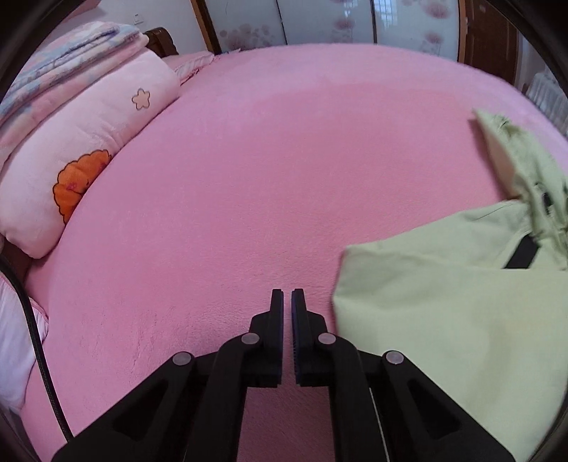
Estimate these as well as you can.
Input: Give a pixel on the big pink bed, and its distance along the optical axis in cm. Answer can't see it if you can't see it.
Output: (266, 160), 23.9 cm
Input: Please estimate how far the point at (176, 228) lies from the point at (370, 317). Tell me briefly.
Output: 19.0 cm or so.
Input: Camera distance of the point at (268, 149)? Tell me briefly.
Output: Looks like 25.2 cm.
